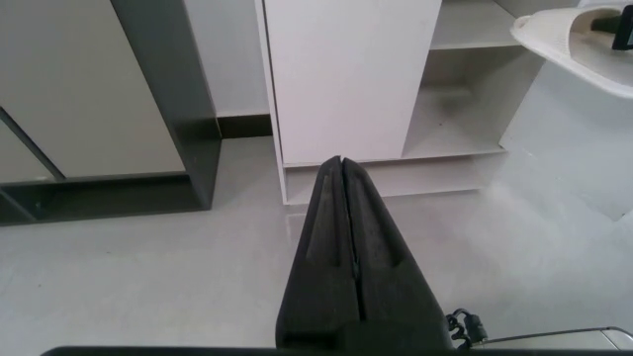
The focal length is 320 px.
Q1. Depth of the spot at pixel (273,39) from the viewer? I need it in mm. No need to be exact.
A1. 439 millimeters

Q2. Depth of the spot at pixel (91,16) from the viewer? I need it in mm. No need to be exact.
A2. 398 millimeters

Q3. Depth of the spot at pixel (509,28) from the viewer? I need it in mm. No need to be exact.
A3. 540 millimeters

Q4. Depth of the spot at pixel (507,281) from the viewer? I need it in mm. No need to be exact.
A4. 615 millimeters

Q5. Depth of the spot at pixel (295,156) from the viewer? I need it in mm. No need to be exact.
A5. 608 millimeters

